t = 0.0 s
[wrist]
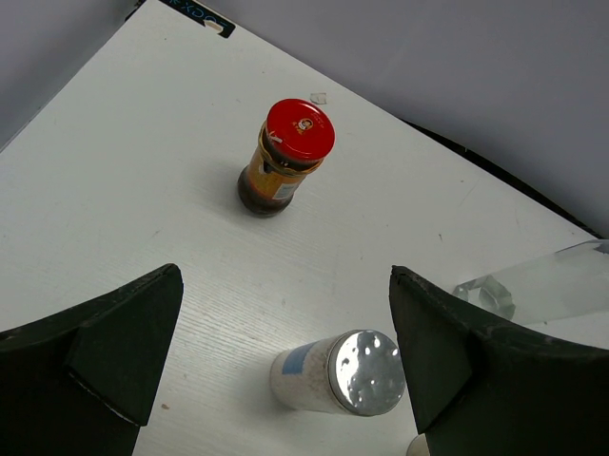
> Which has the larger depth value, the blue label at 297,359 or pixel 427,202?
From the camera's viewpoint, the farther of the blue label at 297,359 and pixel 427,202 is pixel 427,202.
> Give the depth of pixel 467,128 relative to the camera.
The camera is separated from pixel 467,128 by 62.2 cm.
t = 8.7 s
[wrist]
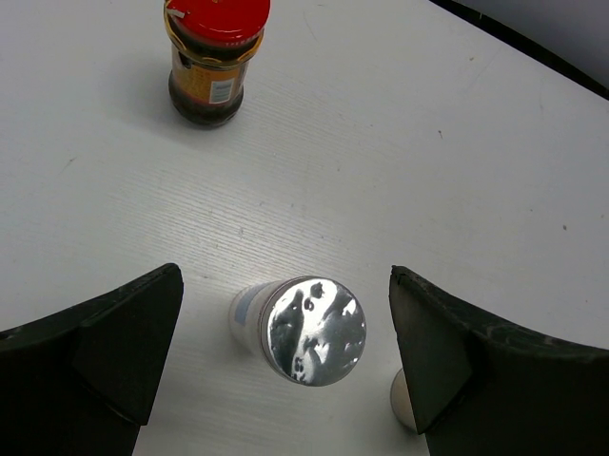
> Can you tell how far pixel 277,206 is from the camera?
From the look of it, pixel 277,206 is 35.8 cm from the camera.
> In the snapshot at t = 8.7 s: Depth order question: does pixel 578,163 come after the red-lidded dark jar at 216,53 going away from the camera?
yes
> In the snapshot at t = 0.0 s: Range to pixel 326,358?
From the lens, pixel 326,358 is about 26.4 cm away.
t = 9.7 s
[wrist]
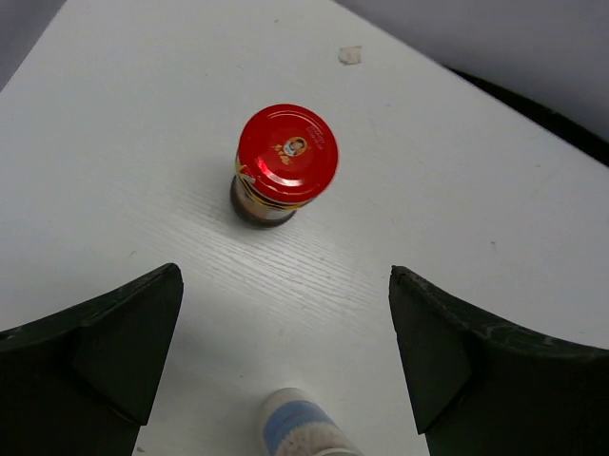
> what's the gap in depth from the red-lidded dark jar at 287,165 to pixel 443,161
The offset in depth of pixel 443,161 relative to the red-lidded dark jar at 287,165 is 18.3 cm.
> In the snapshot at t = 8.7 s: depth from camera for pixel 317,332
Pixel 317,332 lies at roughly 19.6 cm from the camera.
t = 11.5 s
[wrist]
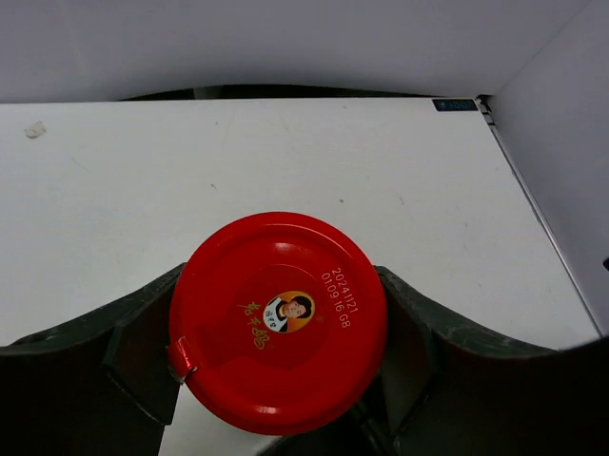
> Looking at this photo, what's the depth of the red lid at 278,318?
Looking through the camera, the red lid at 278,318 is about 11.1 cm away.
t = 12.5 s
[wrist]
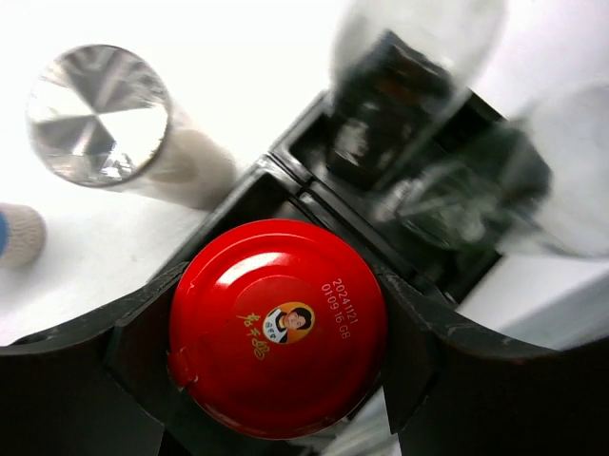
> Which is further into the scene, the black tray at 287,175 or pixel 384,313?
Comparing how far the black tray at 287,175 and pixel 384,313 are from the camera, the farther is the black tray at 287,175.
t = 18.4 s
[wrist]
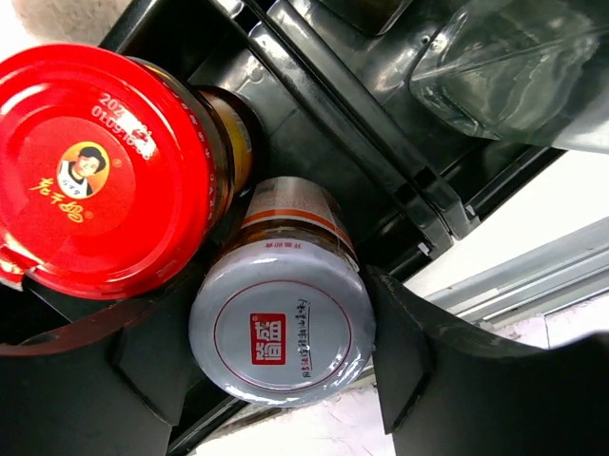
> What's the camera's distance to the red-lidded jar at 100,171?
From the lens, the red-lidded jar at 100,171 is about 9.0 cm away.
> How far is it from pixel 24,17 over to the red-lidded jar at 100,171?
Between pixel 24,17 and the red-lidded jar at 100,171, the distance is 18.7 cm.
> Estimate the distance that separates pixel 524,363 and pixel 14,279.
Going straight from pixel 524,363 to pixel 14,279 covers 11.8 cm.
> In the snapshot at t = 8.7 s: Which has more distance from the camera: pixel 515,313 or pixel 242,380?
Between pixel 242,380 and pixel 515,313, the greater distance from the camera belongs to pixel 515,313.
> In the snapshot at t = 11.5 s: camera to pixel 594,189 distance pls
The depth of pixel 594,189 is 67.0 cm.
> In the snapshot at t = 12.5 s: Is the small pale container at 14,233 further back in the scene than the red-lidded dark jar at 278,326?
yes
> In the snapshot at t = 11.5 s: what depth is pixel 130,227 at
The estimated depth of pixel 130,227 from the camera is 51.3 cm.
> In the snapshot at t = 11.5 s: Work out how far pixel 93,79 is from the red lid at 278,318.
Pixel 93,79 and the red lid at 278,318 are 62.0 cm apart.
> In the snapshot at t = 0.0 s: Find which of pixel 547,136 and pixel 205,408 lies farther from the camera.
Of pixel 547,136 and pixel 205,408, the more remote from the camera is pixel 547,136.
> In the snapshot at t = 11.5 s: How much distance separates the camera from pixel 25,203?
The photo places pixel 25,203 at a depth of 49.2 cm.
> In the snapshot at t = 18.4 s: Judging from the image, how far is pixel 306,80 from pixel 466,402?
From pixel 306,80 to pixel 466,402 it is 11.9 cm.
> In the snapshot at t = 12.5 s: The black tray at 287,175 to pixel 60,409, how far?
The real-world distance between the black tray at 287,175 and pixel 60,409 is approximately 19.6 cm.
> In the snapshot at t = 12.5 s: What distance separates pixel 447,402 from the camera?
The estimated depth of pixel 447,402 from the camera is 7.1 cm.
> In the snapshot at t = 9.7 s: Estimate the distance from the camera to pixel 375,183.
Pixel 375,183 lies at roughly 39.6 cm from the camera.
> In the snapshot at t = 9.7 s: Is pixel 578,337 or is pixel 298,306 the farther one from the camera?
Of pixel 578,337 and pixel 298,306, the one sitting further away is pixel 578,337.
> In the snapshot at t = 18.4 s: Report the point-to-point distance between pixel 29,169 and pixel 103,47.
Pixel 103,47 lies at a distance from pixel 29,169 of about 7.3 cm.
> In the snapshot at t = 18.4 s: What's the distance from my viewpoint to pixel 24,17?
The range from the camera to pixel 24,17 is 20.5 cm.
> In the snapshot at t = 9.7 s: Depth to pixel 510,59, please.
From the lens, pixel 510,59 is about 43.5 cm away.
